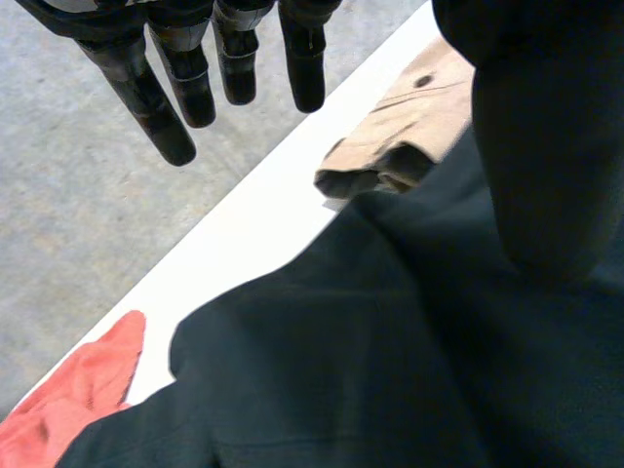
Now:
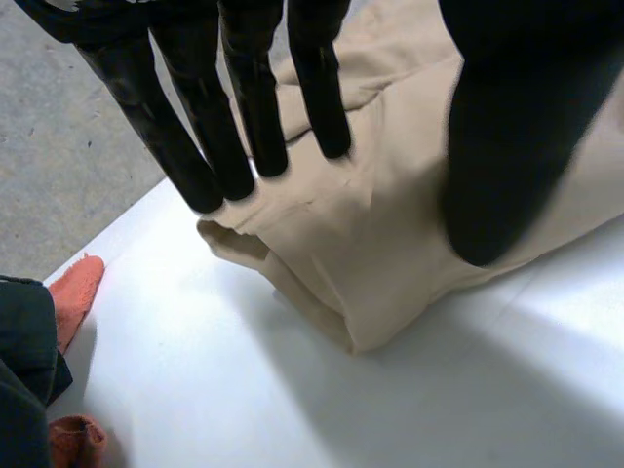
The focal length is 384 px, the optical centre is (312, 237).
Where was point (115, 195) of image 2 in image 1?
[141, 258]
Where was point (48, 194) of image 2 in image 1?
[87, 263]
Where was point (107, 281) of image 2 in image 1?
[151, 327]
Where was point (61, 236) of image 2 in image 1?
[98, 297]
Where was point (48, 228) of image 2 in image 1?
[87, 291]
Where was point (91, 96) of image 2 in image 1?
[120, 180]
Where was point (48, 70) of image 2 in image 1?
[88, 165]
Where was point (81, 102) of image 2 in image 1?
[113, 186]
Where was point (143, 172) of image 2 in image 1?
[164, 237]
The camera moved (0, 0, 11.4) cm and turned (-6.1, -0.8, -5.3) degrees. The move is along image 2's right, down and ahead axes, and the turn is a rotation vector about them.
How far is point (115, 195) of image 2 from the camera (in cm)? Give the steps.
Match in image 1: (141, 258)
Lens distortion: small
With the camera's turn undone = (141, 258) rotated by (6.1, 0.8, 5.3) degrees = (148, 202)
Disparity in x = 148 - 115 = 33 px
Pixels from centre = 148 - 312 = -164 px
Depth = (focal length * move right - pixels from centre * move ahead) / disparity = (384 * 0 - (-164) * 11.4) / 33 = (0 - (-1869.6)) / 33 = 1869.6 / 33 = 56.7 cm
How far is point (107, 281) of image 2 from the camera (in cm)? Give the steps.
Match in image 1: (151, 327)
Lens distortion: small
With the camera's turn undone = (151, 327) rotated by (6.1, 0.8, 5.3) degrees = (154, 270)
Disparity in x = 154 - 107 = 47 px
Pixels from centre = 154 - 312 = -158 px
Depth = (focal length * move right - pixels from centre * move ahead) / disparity = (384 * 0 - (-158) * 11.4) / 47 = (0 - (-1801.2)) / 47 = 1801.2 / 47 = 38.3 cm
